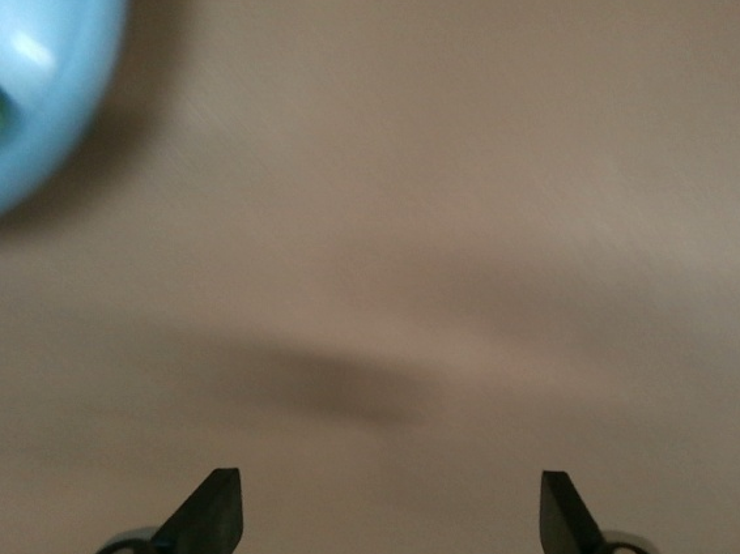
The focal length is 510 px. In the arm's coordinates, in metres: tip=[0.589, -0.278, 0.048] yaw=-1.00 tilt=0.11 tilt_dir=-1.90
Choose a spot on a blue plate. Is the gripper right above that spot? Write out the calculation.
Blue plate: pixel (59, 33)
Going straight down, the gripper lands at: (390, 433)
Gap right in the image ≈ -0.105 m
Gap up in the image ≈ 0.153 m
Image right, in the arm's axes = (cos(yaw), sin(yaw)) = (cos(-1.00), sin(-1.00)) = (0.540, -0.841)
Image up, in the arm's axes = (-sin(yaw), cos(yaw)) = (0.841, 0.540)
Move = gap right · image right + gap up · image up = -0.105 · (0.540, -0.841) + 0.153 · (0.841, 0.540) = (0.072, 0.171) m
Goal = tip + move = (0.589, -0.278) + (0.072, 0.171) = (0.661, -0.107) m
Distance to move = √(0.072² + 0.171²) = 0.186 m
Lined up (within 0.02 m)? 0.186 ≥ 0.02, so no
